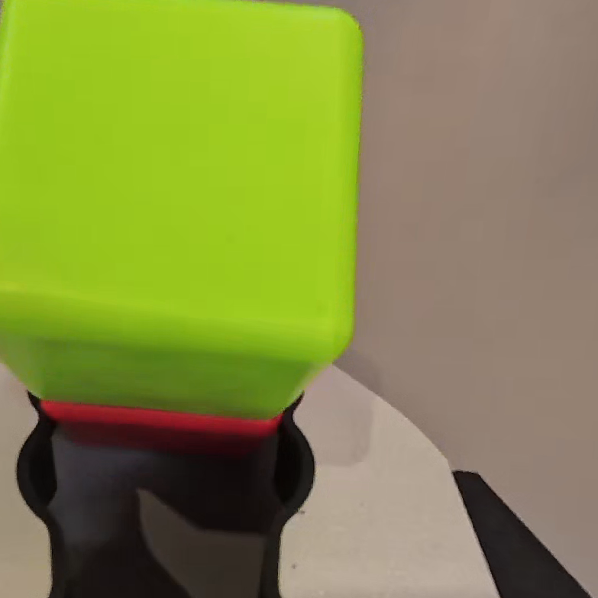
**Question:** Give the depth of the spot at (505, 381) relative to the camera. Answer in a sentence.
**Answer:** Looking through the camera, the spot at (505, 381) is about 15.8 cm away.

**Question:** If I'm looking through this camera, how far away is the spot at (363, 233)? Answer in a sentence.
**Answer:** The spot at (363, 233) is at a depth of 16.5 cm.

**Question:** Check which of the spot at (228, 522) and the spot at (513, 578) is farther from the camera. Answer in a sentence.
**Answer:** Of the spot at (228, 522) and the spot at (513, 578), the one with the larger depth is the spot at (228, 522).

**Question:** Depth of the spot at (267, 26) from the viewer? Answer in a sentence.
**Answer:** The spot at (267, 26) is at a depth of 7.4 cm.

**Question:** I'd like to know the distance between the spot at (513, 578) and the spot at (505, 381). Answer in a sentence.
**Answer:** The spot at (513, 578) and the spot at (505, 381) sit about 8.4 cm from each other.

**Question:** Using depth, how far is the spot at (228, 522) from the spot at (363, 233)? Answer in a sentence.
**Answer:** Going straight from the spot at (228, 522) to the spot at (363, 233) covers 7.9 cm.

